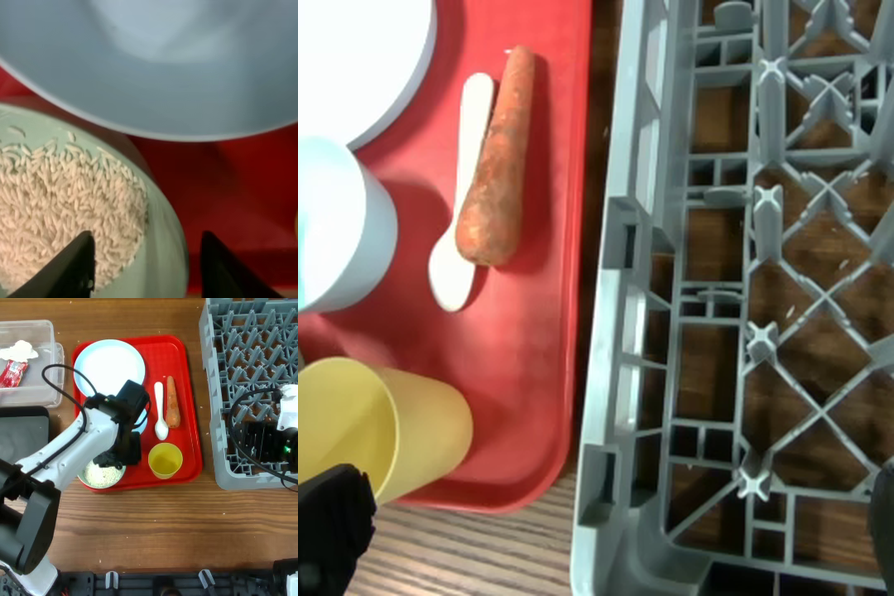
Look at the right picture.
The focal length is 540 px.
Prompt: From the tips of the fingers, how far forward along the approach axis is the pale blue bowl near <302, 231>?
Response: 29.0 cm.

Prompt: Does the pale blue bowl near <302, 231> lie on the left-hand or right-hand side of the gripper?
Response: Left.

